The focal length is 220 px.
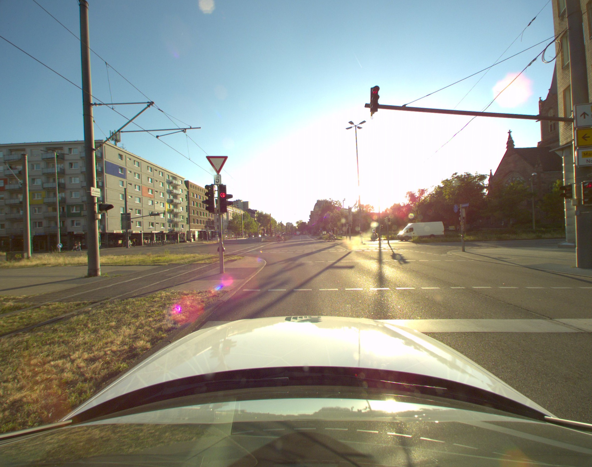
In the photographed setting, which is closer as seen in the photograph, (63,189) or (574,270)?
(574,270)

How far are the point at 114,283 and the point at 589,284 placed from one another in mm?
14802

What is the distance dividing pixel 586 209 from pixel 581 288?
66.7 m

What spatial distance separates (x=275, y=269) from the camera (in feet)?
31.5

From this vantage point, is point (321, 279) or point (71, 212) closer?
point (321, 279)

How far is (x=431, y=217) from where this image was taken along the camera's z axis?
6924cm

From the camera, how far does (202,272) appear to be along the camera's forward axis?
921 centimetres

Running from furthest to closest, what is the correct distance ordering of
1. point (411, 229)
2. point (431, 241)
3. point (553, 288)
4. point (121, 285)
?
1. point (411, 229)
2. point (431, 241)
3. point (121, 285)
4. point (553, 288)

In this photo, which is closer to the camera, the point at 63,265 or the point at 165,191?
the point at 63,265

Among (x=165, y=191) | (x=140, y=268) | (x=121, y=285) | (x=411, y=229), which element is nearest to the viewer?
(x=121, y=285)

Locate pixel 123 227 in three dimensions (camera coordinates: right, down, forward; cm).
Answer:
(-3490, -97, 4387)

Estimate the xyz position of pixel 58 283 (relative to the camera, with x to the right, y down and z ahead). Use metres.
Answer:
(-8.53, 1.78, 7.81)

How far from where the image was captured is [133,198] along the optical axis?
1982 inches

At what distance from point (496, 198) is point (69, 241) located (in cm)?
8446

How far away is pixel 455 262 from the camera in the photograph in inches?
427

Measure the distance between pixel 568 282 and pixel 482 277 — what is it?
6.61ft

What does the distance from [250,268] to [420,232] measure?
105ft

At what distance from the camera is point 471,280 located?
269 inches

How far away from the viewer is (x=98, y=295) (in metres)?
6.09

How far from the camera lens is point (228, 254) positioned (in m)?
17.2

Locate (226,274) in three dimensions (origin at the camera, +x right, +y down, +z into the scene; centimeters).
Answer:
(-280, 160, 841)

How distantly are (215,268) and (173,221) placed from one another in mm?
65553

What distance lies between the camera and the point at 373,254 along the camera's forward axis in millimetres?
14741
